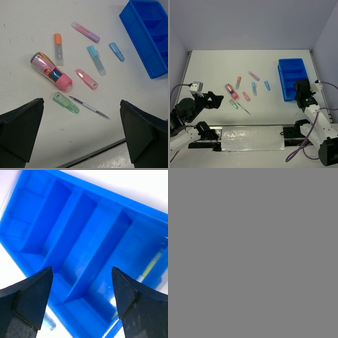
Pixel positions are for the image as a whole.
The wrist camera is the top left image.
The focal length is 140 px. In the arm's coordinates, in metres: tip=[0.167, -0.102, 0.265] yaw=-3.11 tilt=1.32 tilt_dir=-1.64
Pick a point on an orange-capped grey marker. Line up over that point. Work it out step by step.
Orange-capped grey marker: pixel (58, 49)
Where the gripper would land: (48, 129)
Offset right in the image ≈ 0.001 m
Offset up in the image ≈ 0.246 m
Image right, in the arm's axes = (cos(yaw), sin(yaw)) = (cos(-3.11), sin(-3.11)) = (-1.000, -0.032)
Image up, in the arm's axes = (-sin(yaw), cos(yaw)) = (0.032, -1.000)
Move = offset right × image right + offset up × image up = 0.001 × (-1.000, -0.032) + 0.246 × (0.032, -1.000) = (0.007, -0.246) m
New position = tip + move = (0.167, -0.102) + (0.007, -0.246) = (0.174, -0.348) m
Length of the move = √(0.007² + (-0.246)²) = 0.246 m
Lined up before the move (within 0.02 m)? 0.246 ≥ 0.02, so no
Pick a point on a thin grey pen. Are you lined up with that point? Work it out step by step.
Thin grey pen: pixel (88, 108)
Where the gripper would land: (48, 129)
Offset right in the image ≈ 0.112 m
Offset up in the image ≈ 0.069 m
Image right, in the arm's axes = (cos(yaw), sin(yaw)) = (cos(-3.11), sin(-3.11)) = (-1.000, -0.032)
Image up, in the arm's axes = (-sin(yaw), cos(yaw)) = (0.032, -1.000)
Move = offset right × image right + offset up × image up = 0.112 × (-1.000, -0.032) + 0.069 × (0.032, -1.000) = (-0.110, -0.073) m
New position = tip + move = (0.167, -0.102) + (-0.110, -0.073) = (0.057, -0.175) m
Length of the move = √((-0.110)² + (-0.073)²) = 0.132 m
Lined up (within 0.02 m)? 0.132 ≥ 0.02, so no
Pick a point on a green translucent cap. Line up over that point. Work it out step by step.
Green translucent cap: pixel (66, 102)
Where the gripper would land: (48, 129)
Offset right in the image ≈ 0.039 m
Offset up in the image ≈ 0.075 m
Image right, in the arm's axes = (cos(yaw), sin(yaw)) = (cos(-3.11), sin(-3.11)) = (-1.000, -0.032)
Image up, in the arm's axes = (-sin(yaw), cos(yaw)) = (0.032, -1.000)
Move = offset right × image right + offset up × image up = 0.039 × (-1.000, -0.032) + 0.075 × (0.032, -1.000) = (-0.037, -0.076) m
New position = tip + move = (0.167, -0.102) + (-0.037, -0.076) = (0.130, -0.178) m
Length of the move = √((-0.037)² + (-0.076)²) = 0.085 m
Lined up before the move (within 0.02 m)? 0.085 ≥ 0.02, so no
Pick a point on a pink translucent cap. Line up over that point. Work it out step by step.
Pink translucent cap: pixel (86, 79)
Where the gripper would land: (48, 129)
Offset right in the image ≈ 0.101 m
Offset up in the image ≈ 0.160 m
Image right, in the arm's axes = (cos(yaw), sin(yaw)) = (cos(-3.11), sin(-3.11)) = (-1.000, -0.032)
Image up, in the arm's axes = (-sin(yaw), cos(yaw)) = (0.032, -1.000)
Move = offset right × image right + offset up × image up = 0.101 × (-1.000, -0.032) + 0.160 × (0.032, -1.000) = (-0.096, -0.163) m
New position = tip + move = (0.167, -0.102) + (-0.096, -0.163) = (0.071, -0.265) m
Length of the move = √((-0.096)² + (-0.163)²) = 0.189 m
Lined up before the move (within 0.02 m)? 0.189 ≥ 0.02, so no
